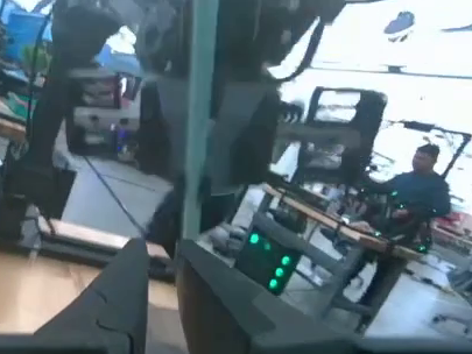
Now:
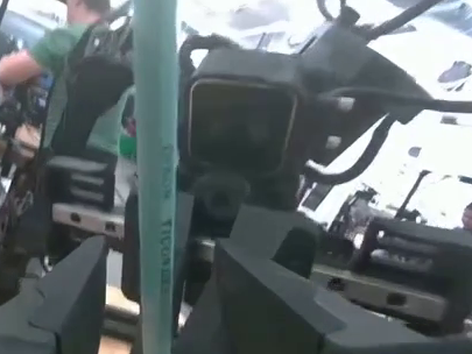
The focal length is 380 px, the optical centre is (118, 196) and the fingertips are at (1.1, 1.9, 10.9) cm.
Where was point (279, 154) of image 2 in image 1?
[249, 46]
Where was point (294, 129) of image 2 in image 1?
[259, 27]
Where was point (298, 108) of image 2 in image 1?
[262, 9]
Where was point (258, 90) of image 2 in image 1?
out of view
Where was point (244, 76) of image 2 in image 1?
out of view
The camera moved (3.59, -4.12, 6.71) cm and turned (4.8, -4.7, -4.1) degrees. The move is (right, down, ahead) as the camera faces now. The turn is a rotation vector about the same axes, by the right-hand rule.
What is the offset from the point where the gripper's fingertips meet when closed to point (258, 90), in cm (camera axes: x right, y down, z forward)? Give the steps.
In image 1: out of view, so can't triangulate
Depth ≈ 16.2 cm
Right of the camera = (x − centre x) × depth ÷ focal length = (258 − 118) × 16.2 ÷ 380 = 6.0 cm
Down from the camera = (y − centre y) × depth ÷ focal length = (90 − 196) × 16.2 ÷ 380 = -4.5 cm
From the fingertips = (right, down, depth) − fingertips = (6.0, -4.5, 16.2) − (1.1, 1.9, 10.9) = (4.9, -6.4, 5.3) cm
If I closed now, would that point be between the fingertips? no
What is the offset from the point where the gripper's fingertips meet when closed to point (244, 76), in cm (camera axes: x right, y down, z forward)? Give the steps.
In image 1: out of view, so can't triangulate
Depth ≈ 16.4 cm
Right of the camera = (x − centre x) × depth ÷ focal length = (244 − 118) × 16.4 ÷ 380 = 5.4 cm
Down from the camera = (y − centre y) × depth ÷ focal length = (76 − 196) × 16.4 ÷ 380 = -5.2 cm
From the fingertips = (right, down, depth) − fingertips = (5.4, -5.2, 16.4) − (1.1, 1.9, 10.9) = (4.3, -7.1, 5.5) cm
If I closed now, would that point be between the fingertips? no
